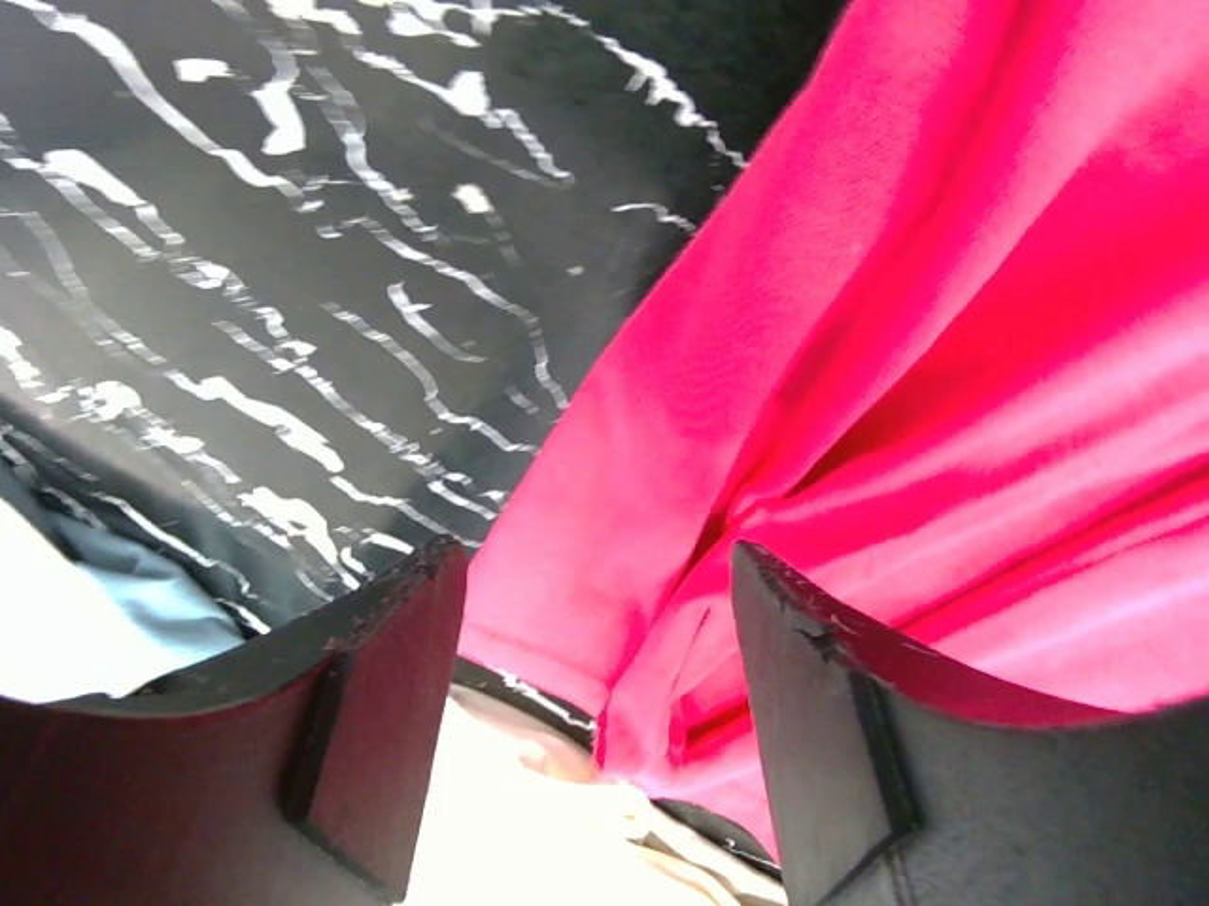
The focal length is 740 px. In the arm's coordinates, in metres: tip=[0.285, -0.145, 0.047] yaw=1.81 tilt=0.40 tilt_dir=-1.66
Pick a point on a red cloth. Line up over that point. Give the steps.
Red cloth: pixel (917, 369)
Where the gripper would land: (648, 463)
Gap right in the picture ~ 0.048 m
Gap up in the picture ~ 0.038 m
Picture right, in the arm's axes = (cos(yaw), sin(yaw)) = (cos(1.81), sin(1.81)) = (-0.237, 0.972)
Picture up, in the arm's axes = (-sin(yaw), cos(yaw)) = (-0.972, -0.237)
Move = gap right * picture right + gap up * picture up = 0.048 * (-0.237, 0.972) + 0.038 * (-0.972, -0.237) = (-0.048, 0.038) m
Goal = tip + move = (0.285, -0.145) + (-0.048, 0.038) = (0.237, -0.107) m
Distance to move = sqrt((-0.048)**2 + 0.038**2) = 0.061 m
Lined up before the move (within 0.02 m)? 0.061 >= 0.02, so no
